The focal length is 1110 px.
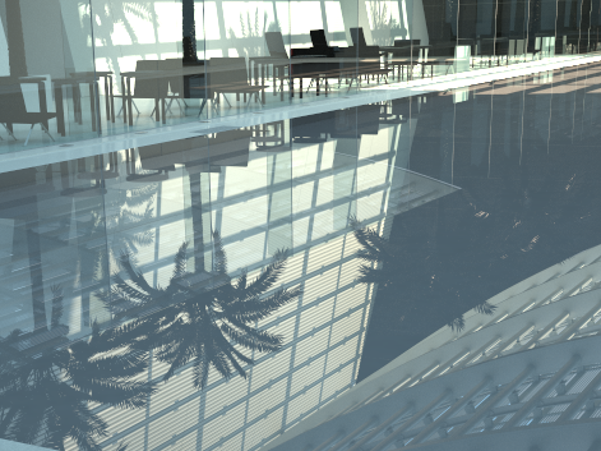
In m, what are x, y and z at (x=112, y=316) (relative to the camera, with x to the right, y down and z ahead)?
(-1.03, 0.49, 6.08)

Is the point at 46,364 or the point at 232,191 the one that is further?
the point at 232,191

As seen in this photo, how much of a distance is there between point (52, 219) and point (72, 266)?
2.00 m

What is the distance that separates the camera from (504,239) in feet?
26.4

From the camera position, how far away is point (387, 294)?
21.3ft

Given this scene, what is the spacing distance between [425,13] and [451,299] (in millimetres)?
20367

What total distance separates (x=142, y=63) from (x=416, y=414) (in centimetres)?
1270

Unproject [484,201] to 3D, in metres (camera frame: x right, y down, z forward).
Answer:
(1.55, -0.18, 9.75)

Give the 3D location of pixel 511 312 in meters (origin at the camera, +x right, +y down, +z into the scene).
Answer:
(1.12, 0.47, 6.03)

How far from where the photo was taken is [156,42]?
55.0 ft

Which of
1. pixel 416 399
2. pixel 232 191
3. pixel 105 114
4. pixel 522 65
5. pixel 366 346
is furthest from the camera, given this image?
pixel 522 65

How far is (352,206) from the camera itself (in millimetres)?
9637

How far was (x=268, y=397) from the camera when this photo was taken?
15.3 feet

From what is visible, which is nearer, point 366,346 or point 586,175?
point 366,346

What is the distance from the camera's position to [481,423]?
14.2ft

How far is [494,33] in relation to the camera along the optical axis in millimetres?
30334

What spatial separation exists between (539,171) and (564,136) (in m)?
3.46

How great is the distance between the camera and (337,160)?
12.8 meters

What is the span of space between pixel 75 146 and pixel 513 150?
5504mm

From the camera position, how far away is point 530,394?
15.4 ft

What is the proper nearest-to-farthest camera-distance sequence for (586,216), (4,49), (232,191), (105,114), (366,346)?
(366,346), (586,216), (232,191), (4,49), (105,114)

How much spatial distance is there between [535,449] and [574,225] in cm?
469

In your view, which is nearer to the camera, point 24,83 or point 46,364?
point 46,364
